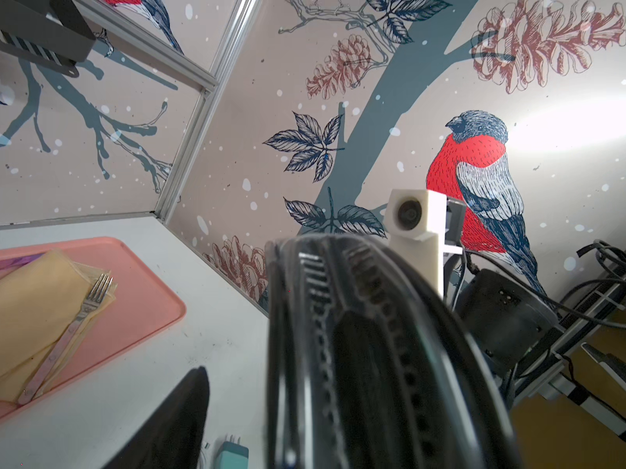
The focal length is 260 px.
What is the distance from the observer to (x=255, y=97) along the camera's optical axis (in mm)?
716

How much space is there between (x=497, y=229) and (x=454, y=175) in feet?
0.47

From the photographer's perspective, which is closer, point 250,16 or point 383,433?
point 383,433

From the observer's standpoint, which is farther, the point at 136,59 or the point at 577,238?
the point at 577,238

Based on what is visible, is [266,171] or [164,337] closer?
[164,337]

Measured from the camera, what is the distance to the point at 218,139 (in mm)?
765

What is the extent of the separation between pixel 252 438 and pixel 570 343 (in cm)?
64.9

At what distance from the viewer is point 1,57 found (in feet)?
1.22

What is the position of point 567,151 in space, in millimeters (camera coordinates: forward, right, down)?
(558, 496, -154)

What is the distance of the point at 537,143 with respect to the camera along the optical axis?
56.7 centimetres

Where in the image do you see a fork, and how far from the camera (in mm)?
(80, 321), 393 mm

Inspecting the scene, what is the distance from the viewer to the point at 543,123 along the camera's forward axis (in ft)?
1.84

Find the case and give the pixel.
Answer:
(365, 345)

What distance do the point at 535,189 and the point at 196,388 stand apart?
0.71 metres

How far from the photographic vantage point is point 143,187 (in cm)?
74.6

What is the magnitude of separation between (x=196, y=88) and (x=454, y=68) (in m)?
0.65

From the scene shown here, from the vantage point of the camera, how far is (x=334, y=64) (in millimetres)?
646

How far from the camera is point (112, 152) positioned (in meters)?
0.61

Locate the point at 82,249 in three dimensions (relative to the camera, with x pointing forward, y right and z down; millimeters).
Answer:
(514, -484, 30)
